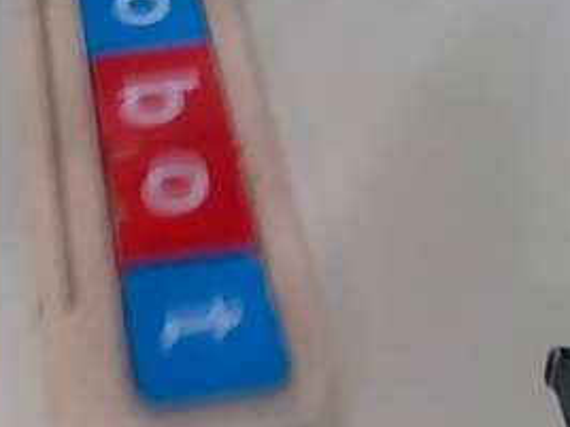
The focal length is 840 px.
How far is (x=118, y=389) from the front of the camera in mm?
175

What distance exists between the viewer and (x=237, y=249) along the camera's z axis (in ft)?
0.64

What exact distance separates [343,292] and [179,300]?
0.121ft

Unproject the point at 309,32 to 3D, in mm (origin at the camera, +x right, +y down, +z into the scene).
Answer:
(6, -48, 235)

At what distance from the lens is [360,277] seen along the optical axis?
0.19 metres

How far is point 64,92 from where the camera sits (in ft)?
0.72

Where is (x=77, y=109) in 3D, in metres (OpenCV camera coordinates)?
(-0.053, -0.027, 0.217)

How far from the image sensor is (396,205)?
0.20 metres

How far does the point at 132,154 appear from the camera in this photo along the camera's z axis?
0.691 ft

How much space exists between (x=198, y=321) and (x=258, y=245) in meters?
0.02

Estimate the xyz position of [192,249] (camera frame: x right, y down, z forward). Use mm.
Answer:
(-22, 9, 194)

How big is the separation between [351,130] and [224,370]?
73mm

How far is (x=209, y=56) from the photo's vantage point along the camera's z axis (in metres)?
0.23

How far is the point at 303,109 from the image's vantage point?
0.22 meters

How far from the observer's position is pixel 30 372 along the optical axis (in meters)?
0.18

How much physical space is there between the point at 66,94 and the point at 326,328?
0.09 m
